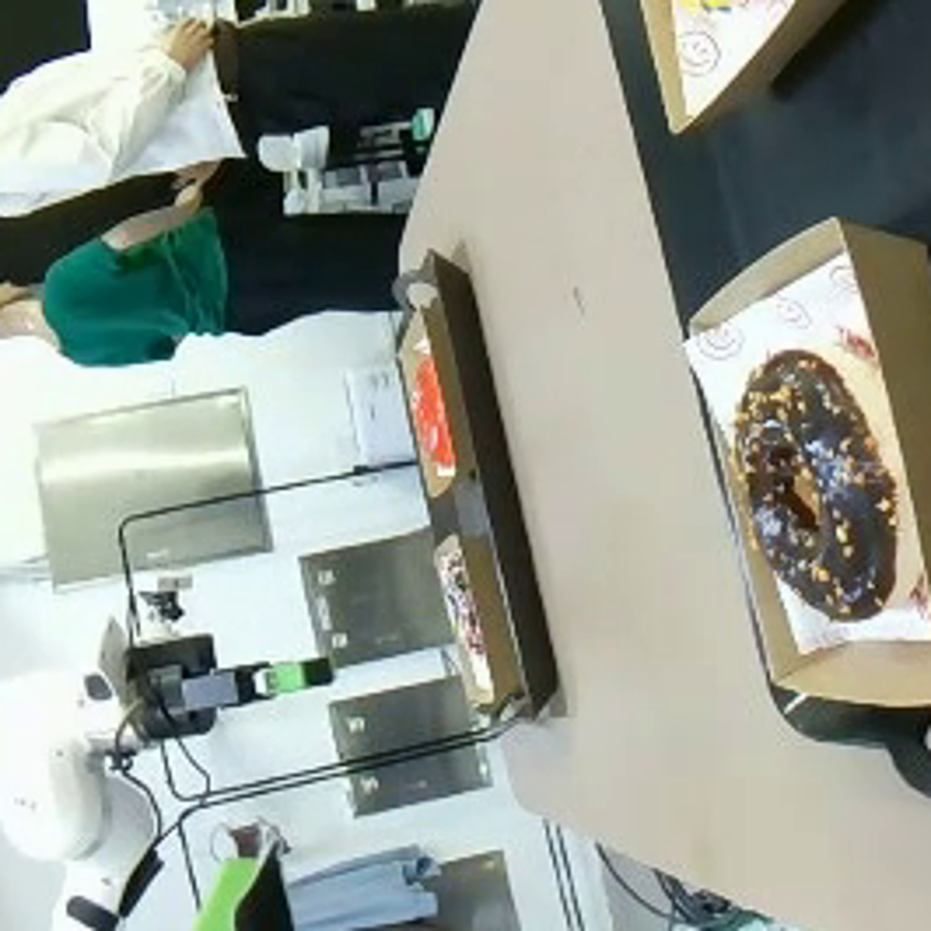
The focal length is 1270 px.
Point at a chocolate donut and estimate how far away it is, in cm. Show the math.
Position in the image: (820, 481)
Edge pixels: (776, 359), (863, 618)
Size in pixels = √((863 − 776)² + (618 − 359)²) = 273 px
True size ≈ 9.0 cm
Distance = focal length × true size / size in pixels = 1270 × 9.0 / 273 = 41.9 cm
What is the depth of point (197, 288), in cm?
287.6
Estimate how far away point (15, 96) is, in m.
2.149
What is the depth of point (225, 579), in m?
4.280
